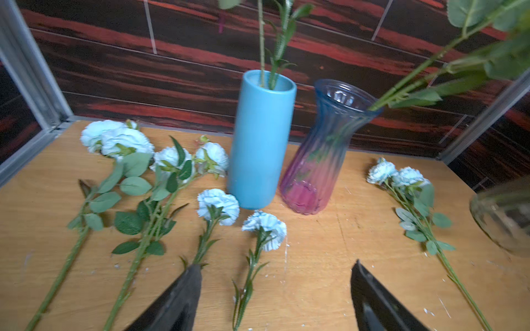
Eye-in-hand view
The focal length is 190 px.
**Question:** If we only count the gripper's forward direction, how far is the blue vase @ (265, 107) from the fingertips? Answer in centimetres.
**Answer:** ~17.5 cm

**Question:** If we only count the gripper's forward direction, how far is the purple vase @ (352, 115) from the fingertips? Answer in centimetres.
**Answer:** ~17.6 cm

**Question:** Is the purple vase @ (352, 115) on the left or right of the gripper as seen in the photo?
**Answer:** right

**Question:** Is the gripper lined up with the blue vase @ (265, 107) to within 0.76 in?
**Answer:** no

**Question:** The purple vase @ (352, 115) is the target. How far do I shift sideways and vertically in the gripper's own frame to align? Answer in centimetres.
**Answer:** 10.3 cm right and 3.7 cm up

